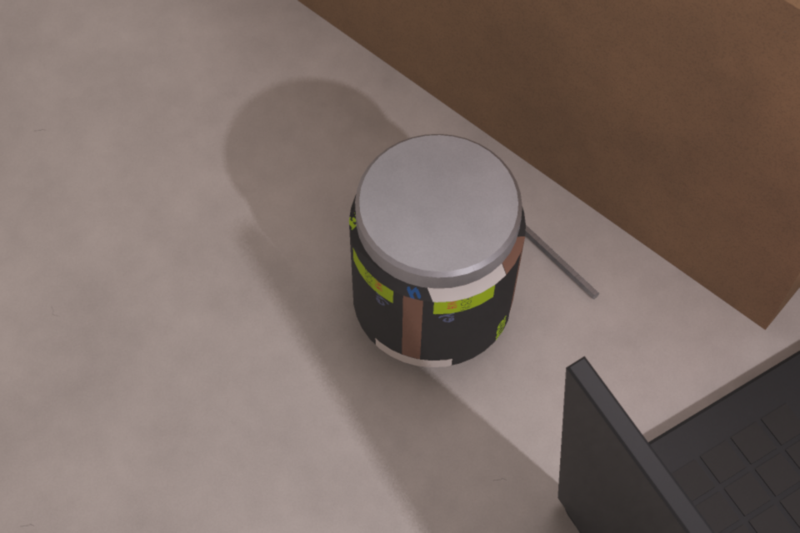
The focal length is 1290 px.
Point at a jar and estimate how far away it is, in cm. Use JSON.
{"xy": [436, 249], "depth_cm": 58.5}
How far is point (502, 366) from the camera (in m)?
0.668
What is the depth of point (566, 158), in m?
0.695
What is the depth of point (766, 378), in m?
0.653
